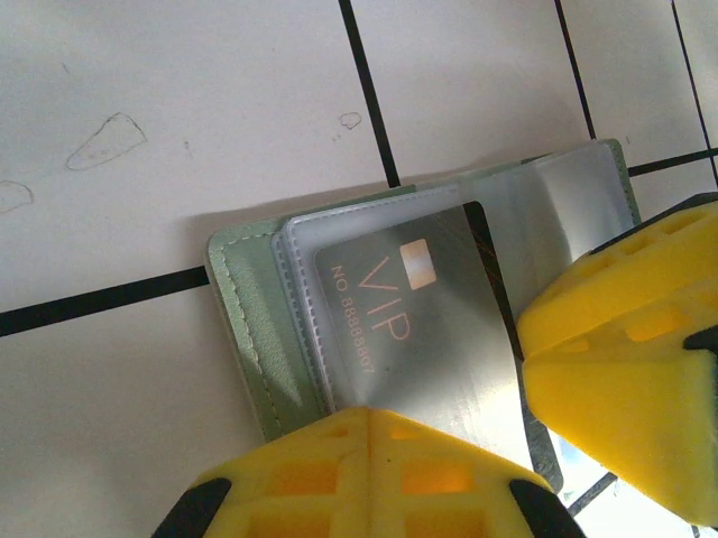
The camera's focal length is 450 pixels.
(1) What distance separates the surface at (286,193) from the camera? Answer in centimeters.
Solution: Roughly 10.3cm.
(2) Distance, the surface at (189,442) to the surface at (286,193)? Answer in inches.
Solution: Roughly 2.2in.
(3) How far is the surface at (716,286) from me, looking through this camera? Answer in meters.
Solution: Roughly 0.085m.
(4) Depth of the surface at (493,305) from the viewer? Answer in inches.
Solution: Roughly 4.6in.
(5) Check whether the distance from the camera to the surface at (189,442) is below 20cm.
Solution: Yep.
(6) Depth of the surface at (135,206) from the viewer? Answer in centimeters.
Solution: Roughly 8.6cm.
